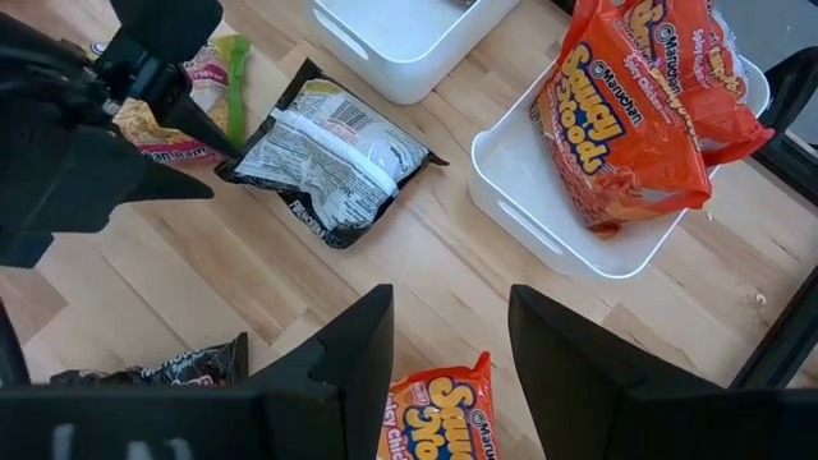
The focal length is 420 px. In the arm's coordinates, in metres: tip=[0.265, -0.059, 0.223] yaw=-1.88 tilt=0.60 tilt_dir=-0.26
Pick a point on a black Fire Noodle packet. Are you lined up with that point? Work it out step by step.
Black Fire Noodle packet: at (327, 153)
Going straight down, the gripper lands at: (436, 323)
Gap right in the image ≈ -0.083 m
Gap up in the image ≈ 0.125 m
Image right, in the arm's axes = (cos(yaw), sin(yaw)) = (cos(-1.88), sin(-1.88)) = (-0.304, -0.953)
Image up, in the arm's axes = (-sin(yaw), cos(yaw)) = (0.953, -0.304)
Move = gap right × image right + gap up × image up = -0.083 × (-0.304, -0.953) + 0.125 × (0.953, -0.304) = (0.144, 0.041) m
Goal = tip + move = (0.265, -0.059) + (0.144, 0.041) = (0.409, -0.018) m
Length of the move = √(0.144² + 0.041²) = 0.150 m
Lined up (within 0.02 m)? 0.150 ≥ 0.02, so no
